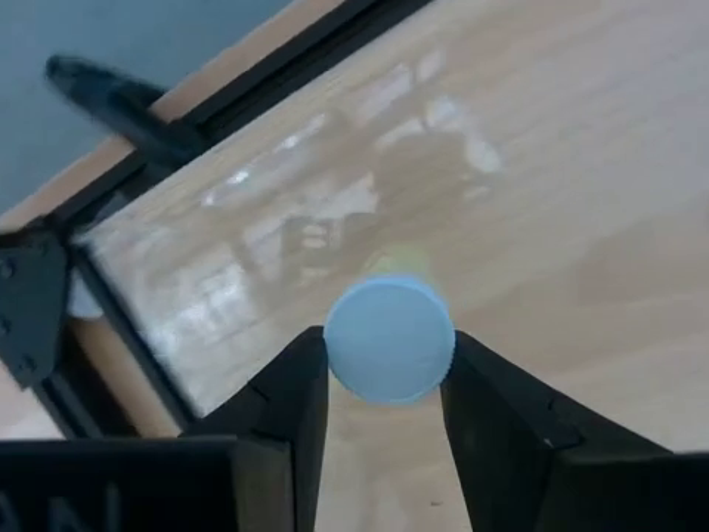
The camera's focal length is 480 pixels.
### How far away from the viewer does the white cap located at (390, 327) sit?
9.4 centimeters

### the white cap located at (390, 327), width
2.5 centimeters

